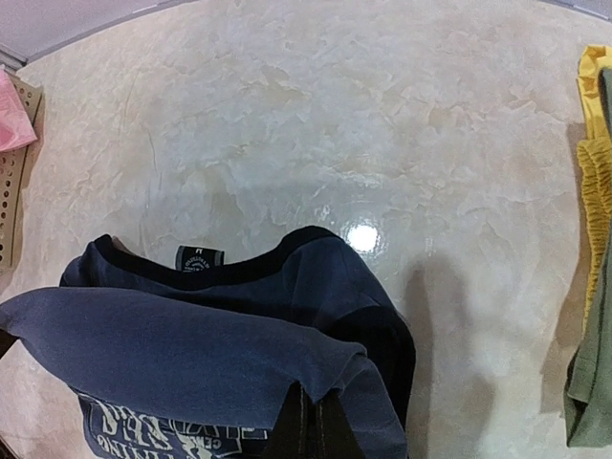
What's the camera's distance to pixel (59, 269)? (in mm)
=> 293 mm
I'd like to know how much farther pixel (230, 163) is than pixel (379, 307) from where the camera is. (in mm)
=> 69 mm
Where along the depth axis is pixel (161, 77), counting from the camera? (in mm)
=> 279 mm
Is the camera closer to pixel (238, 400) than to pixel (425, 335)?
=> yes
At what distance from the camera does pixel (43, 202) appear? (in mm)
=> 315 mm
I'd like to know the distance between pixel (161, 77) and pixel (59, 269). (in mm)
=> 237 mm
